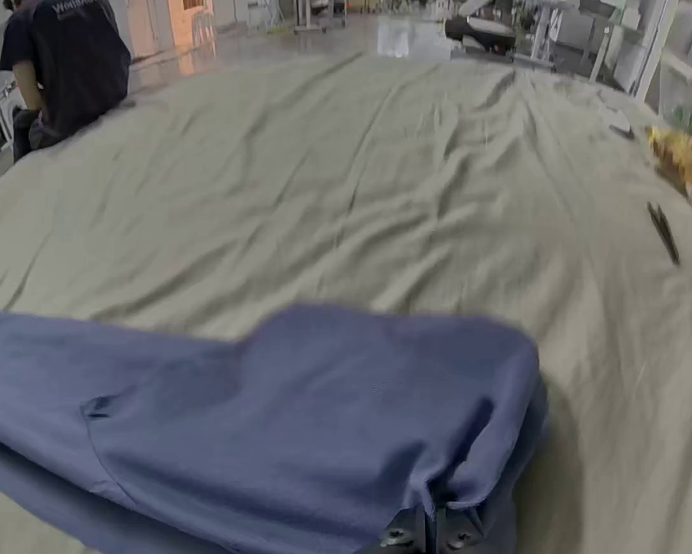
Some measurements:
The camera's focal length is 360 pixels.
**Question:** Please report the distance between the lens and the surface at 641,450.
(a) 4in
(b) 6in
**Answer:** b

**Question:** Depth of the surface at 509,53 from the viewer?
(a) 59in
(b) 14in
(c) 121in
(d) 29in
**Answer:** c

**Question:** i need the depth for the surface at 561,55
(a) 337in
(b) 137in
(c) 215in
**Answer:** b

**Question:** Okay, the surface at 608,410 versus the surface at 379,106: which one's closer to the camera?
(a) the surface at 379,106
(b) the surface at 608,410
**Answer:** b

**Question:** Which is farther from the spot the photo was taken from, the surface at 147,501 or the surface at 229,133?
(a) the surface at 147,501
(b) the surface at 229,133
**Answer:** b

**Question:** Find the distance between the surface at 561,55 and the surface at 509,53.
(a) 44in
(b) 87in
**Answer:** a

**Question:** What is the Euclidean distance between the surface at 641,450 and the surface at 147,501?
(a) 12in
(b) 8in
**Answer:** a

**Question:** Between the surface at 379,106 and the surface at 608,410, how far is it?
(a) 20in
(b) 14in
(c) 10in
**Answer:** a

